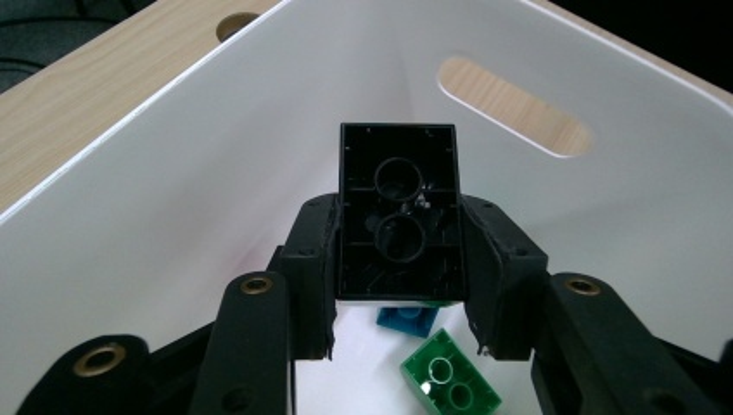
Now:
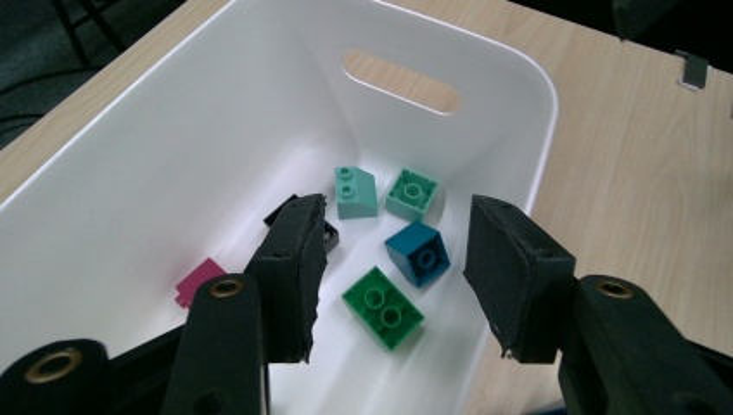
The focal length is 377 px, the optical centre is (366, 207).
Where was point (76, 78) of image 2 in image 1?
[70, 27]
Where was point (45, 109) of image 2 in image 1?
[33, 57]
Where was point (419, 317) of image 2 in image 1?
[495, 400]
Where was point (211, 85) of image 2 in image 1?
[282, 81]
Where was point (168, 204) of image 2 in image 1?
[200, 230]
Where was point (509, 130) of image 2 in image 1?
[656, 194]
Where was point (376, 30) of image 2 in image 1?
[507, 39]
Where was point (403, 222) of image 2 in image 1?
hidden
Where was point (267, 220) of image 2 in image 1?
hidden
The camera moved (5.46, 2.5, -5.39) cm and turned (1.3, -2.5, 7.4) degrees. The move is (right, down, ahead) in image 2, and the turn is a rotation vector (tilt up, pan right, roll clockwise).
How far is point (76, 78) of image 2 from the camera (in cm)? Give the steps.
Match in image 1: (70, 27)
Lens distortion: small
Corrected for the turn = (70, 27) rotated by (-1.3, 2.5, -7.4) degrees = (79, 80)
Parallax in x = 79 - 76 = 3 px, too small to triangulate
Depth ≈ 128.0 cm
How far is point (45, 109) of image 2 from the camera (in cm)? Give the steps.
Match in image 1: (33, 57)
Lens distortion: small
Corrected for the turn = (33, 57) rotated by (-1.3, 2.5, -7.4) degrees = (48, 113)
Parallax in y = 113 - 109 = 4 px, too small to triangulate
Depth ≈ 121.2 cm
